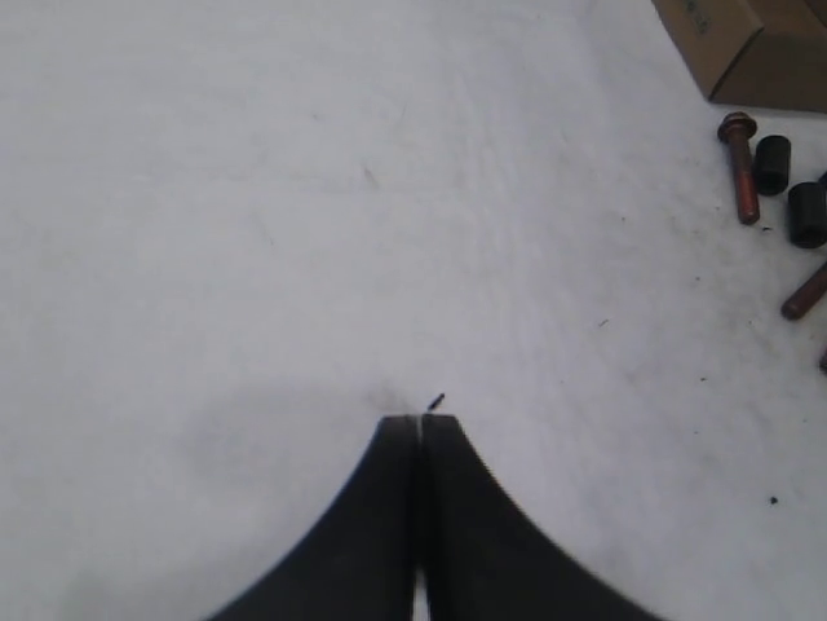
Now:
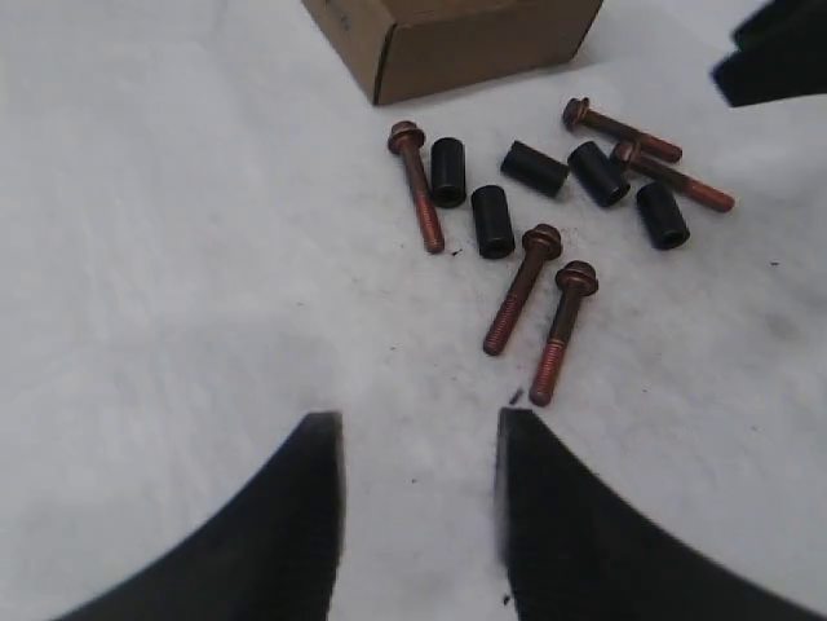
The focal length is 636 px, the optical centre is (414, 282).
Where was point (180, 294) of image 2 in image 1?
[532, 181]
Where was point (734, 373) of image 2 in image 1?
out of view
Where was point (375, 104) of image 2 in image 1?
[710, 99]
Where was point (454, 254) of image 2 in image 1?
[765, 229]
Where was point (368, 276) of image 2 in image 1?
[684, 220]
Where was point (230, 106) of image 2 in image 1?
[588, 68]
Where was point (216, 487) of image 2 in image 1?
[541, 316]
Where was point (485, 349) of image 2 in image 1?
[783, 312]
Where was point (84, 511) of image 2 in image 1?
[446, 292]
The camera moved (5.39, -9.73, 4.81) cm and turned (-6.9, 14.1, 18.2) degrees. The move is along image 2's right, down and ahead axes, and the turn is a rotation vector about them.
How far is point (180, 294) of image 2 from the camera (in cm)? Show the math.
In image 1: (532, 181)
Lens distortion: small
Corrected for the turn = (532, 181) rotated by (6.9, -14.1, -18.2) degrees = (327, 95)
Parallax in y = 95 - 294 = -199 px
Pixels from centre = 95 - 282 = -187 px
Depth = (focal length * move down - pixels from centre * move ahead) / parallax = (636 * (-9.73) - (-187) * 4.81) / (-199) = (-6188.28 - (-899.47)) / (-199) = -5288.81 / (-199) = 26.6 cm
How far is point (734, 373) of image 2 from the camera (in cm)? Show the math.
In image 1: out of view, so can't triangulate
Depth by eye: about 31.1 cm
